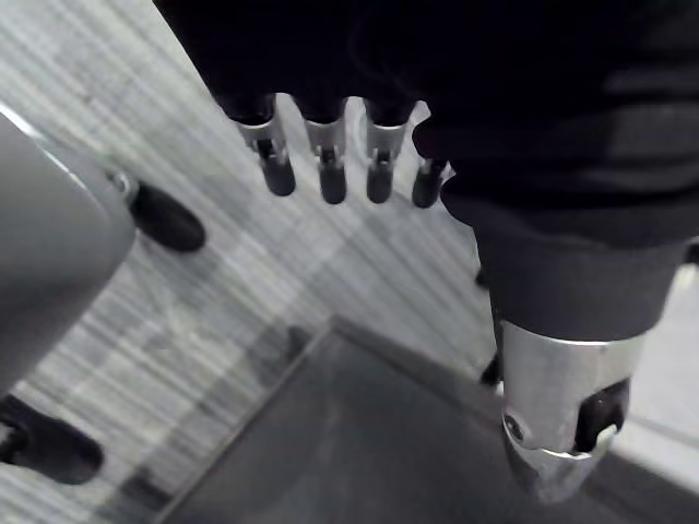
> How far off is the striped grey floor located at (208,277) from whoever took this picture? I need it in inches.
approx. 22.5 in
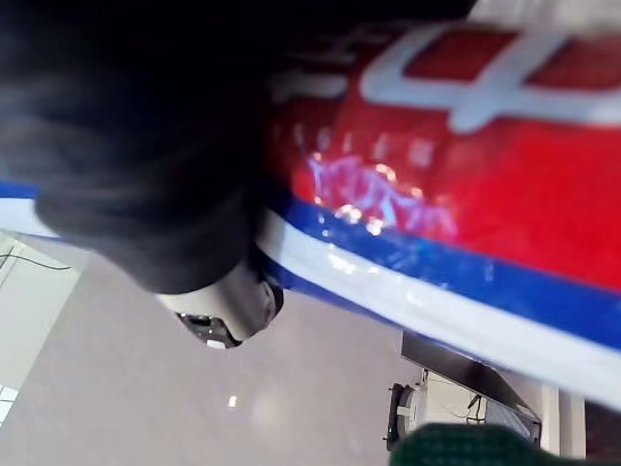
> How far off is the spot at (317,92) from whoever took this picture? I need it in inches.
approx. 2.4 in
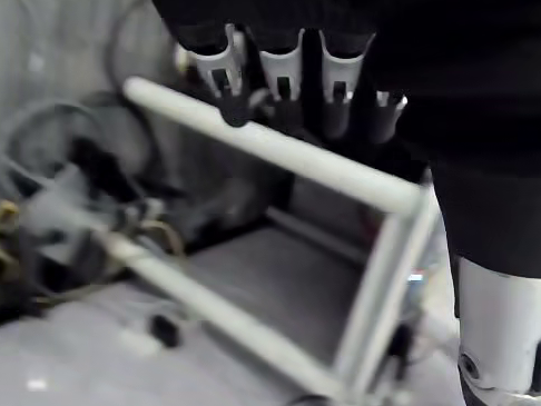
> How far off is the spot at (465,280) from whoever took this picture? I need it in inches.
approx. 3.2 in
